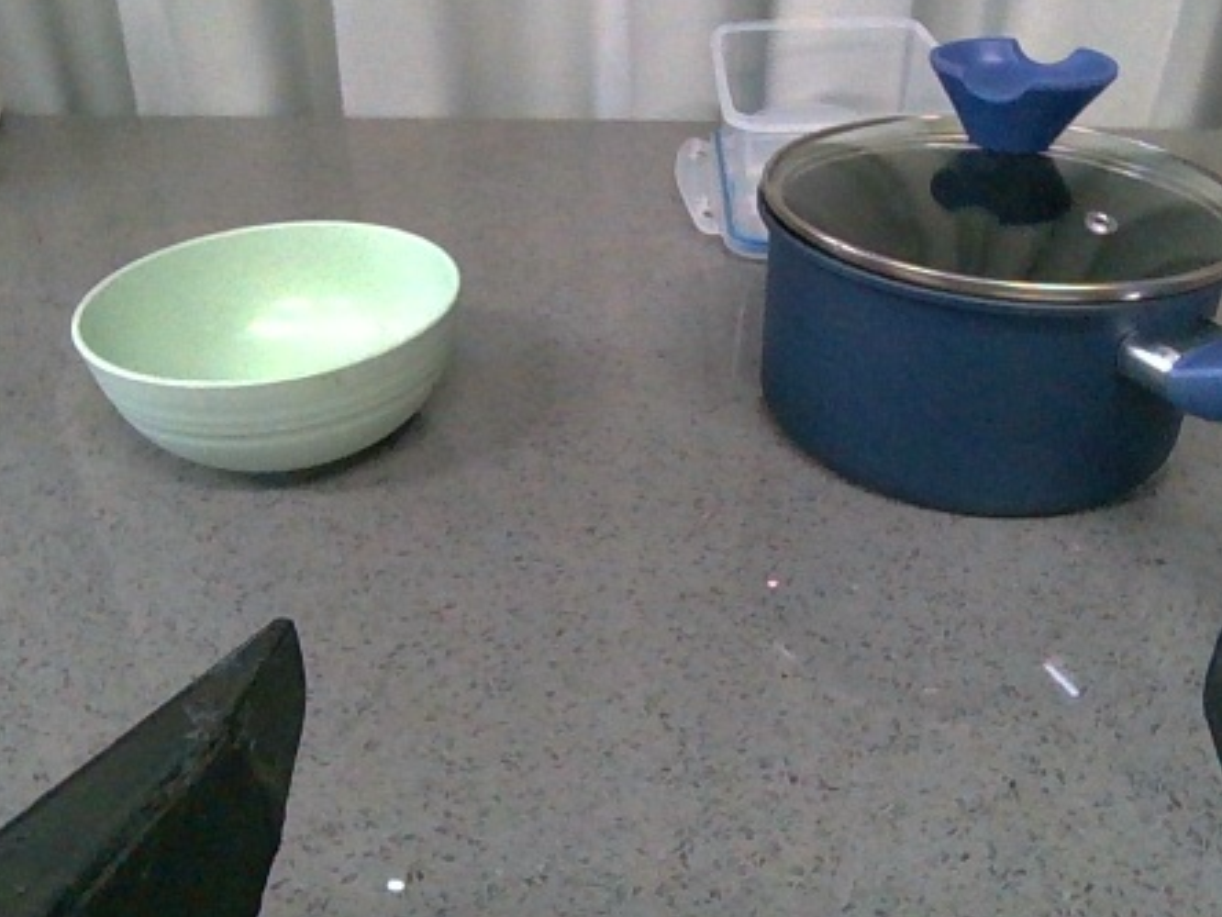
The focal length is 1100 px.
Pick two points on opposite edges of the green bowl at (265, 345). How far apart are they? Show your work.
Actual size ≈ 11.5 cm
Edge pixels: (87, 365), (446, 333)
Size in the image = √((446 − 87)² + (365 − 333)²) = 360 px
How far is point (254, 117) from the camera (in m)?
0.768
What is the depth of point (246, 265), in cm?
44.4
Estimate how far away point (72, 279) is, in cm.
54.0
